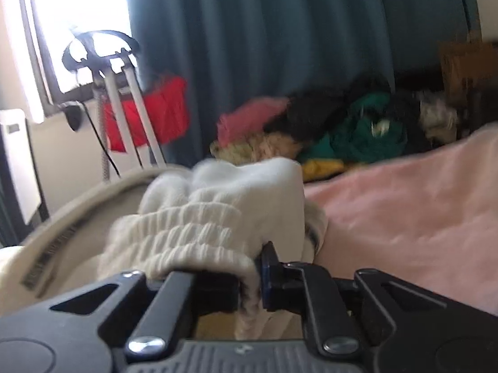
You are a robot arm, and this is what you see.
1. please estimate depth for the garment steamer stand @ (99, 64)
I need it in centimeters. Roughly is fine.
approx. 87 centimeters
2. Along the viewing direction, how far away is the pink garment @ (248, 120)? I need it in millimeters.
approx. 1239 millimeters
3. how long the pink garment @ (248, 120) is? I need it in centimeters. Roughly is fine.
approx. 31 centimeters
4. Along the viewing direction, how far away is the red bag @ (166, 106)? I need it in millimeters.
approx. 1054 millimeters
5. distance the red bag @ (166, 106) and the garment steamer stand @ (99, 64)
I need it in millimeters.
approx. 270 millimeters
